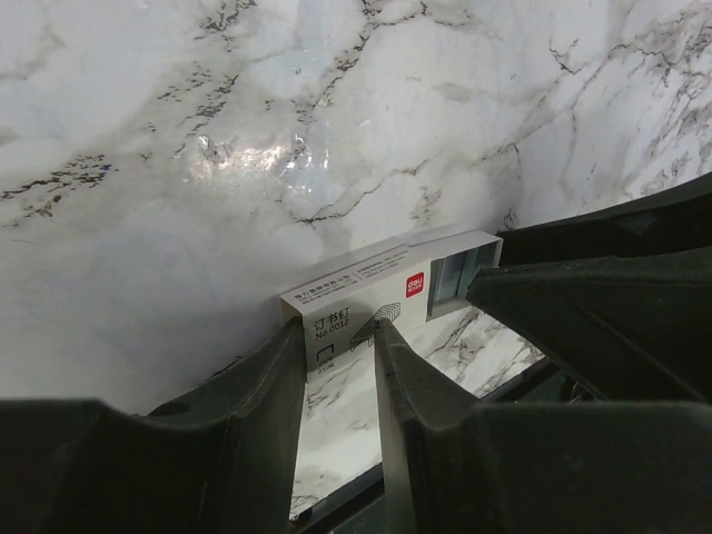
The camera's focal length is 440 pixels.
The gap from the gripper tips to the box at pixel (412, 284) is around 0.03 meters.
